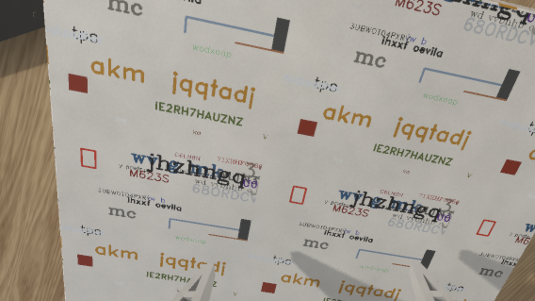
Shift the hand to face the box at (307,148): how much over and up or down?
Left by 0.2 cm; up by 3.3 cm.
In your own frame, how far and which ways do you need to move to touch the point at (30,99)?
Left by 14.9 cm; up by 3.7 cm; forward by 8.7 cm.
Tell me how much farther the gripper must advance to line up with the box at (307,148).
3.6 cm.
